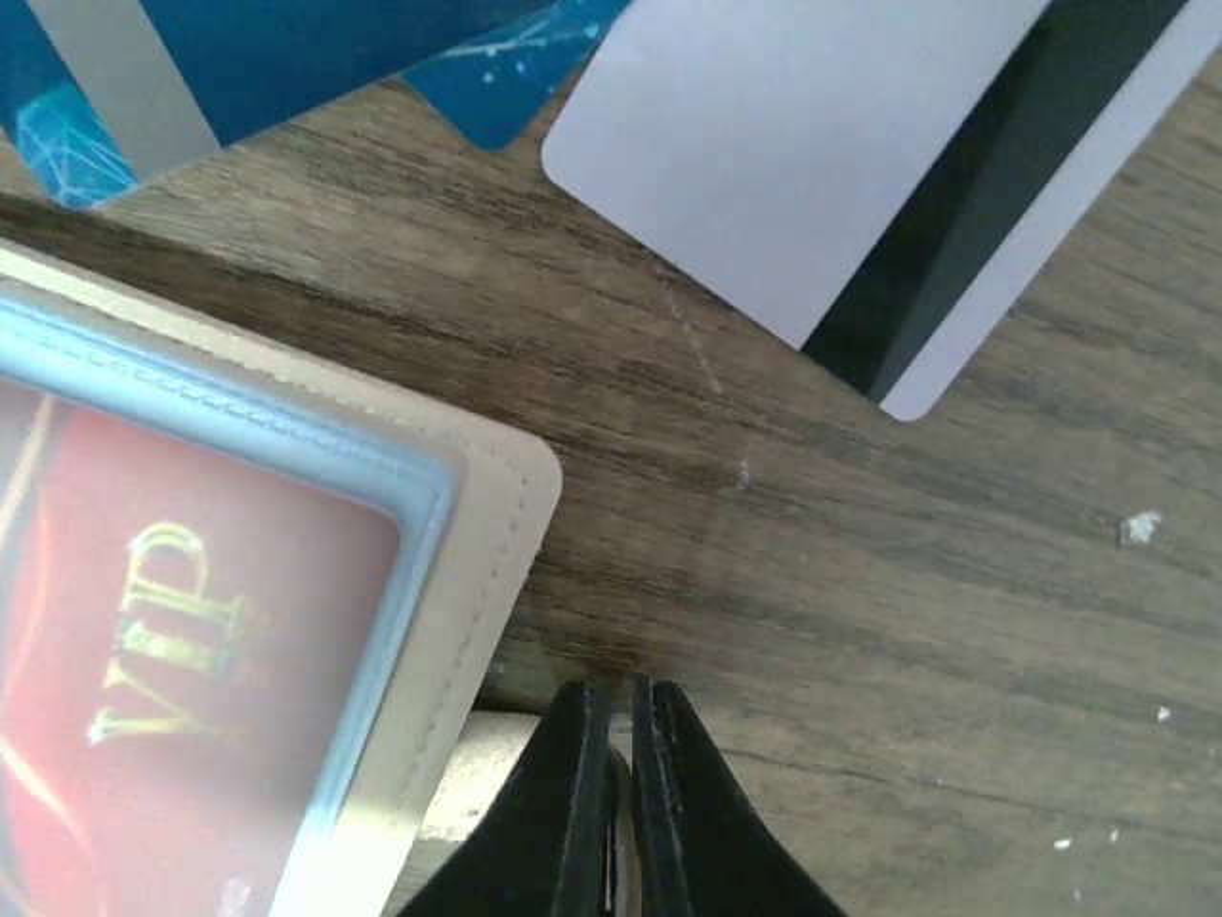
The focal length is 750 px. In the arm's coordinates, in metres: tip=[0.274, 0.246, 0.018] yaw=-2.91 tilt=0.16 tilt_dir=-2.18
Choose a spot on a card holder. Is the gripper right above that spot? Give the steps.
Card holder: pixel (367, 516)
Where the gripper would land: (615, 706)
Offset right in the picture ≈ -0.027 m
Offset up in the picture ≈ 0.033 m
Picture right, in the arm's axes = (cos(yaw), sin(yaw)) = (cos(-2.91), sin(-2.91)) = (-0.973, -0.230)
Picture up, in the arm's axes = (-sin(yaw), cos(yaw)) = (0.230, -0.973)
Move = offset right · picture right + offset up · picture up = -0.027 · (-0.973, -0.230) + 0.033 · (0.230, -0.973) = (0.034, -0.026) m
Target = tip + move = (0.274, 0.246) + (0.034, -0.026) = (0.308, 0.220) m
Distance to move = √(0.034² + (-0.026)²) = 0.043 m
Lined up (within 0.02 m)? 0.043 ≥ 0.02, so no
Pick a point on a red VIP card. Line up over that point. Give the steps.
Red VIP card: pixel (193, 591)
Where the gripper would land: (615, 706)
Offset right in the picture ≈ -0.047 m
Offset up in the picture ≈ 0.024 m
Picture right, in the arm's axes = (cos(yaw), sin(yaw)) = (cos(-2.91), sin(-2.91)) = (-0.973, -0.230)
Picture up, in the arm's axes = (-sin(yaw), cos(yaw)) = (0.230, -0.973)
Move = offset right · picture right + offset up · picture up = -0.047 · (-0.973, -0.230) + 0.024 · (0.230, -0.973) = (0.051, -0.013) m
Target = tip + move = (0.274, 0.246) + (0.051, -0.013) = (0.325, 0.233) m
Distance to move = √(0.051² + (-0.013)²) = 0.053 m
Lined up already (within 0.02 m)? 0.053 ≥ 0.02, so no
